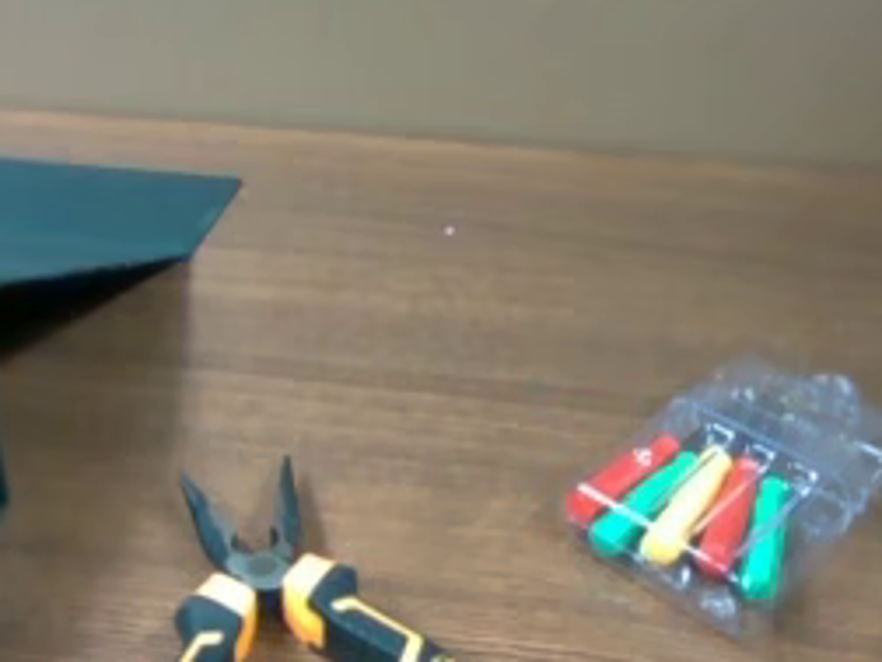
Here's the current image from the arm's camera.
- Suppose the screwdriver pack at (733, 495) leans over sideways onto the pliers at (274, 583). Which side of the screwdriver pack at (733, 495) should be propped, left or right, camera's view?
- Left
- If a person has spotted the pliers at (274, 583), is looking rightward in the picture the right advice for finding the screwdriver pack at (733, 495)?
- Yes
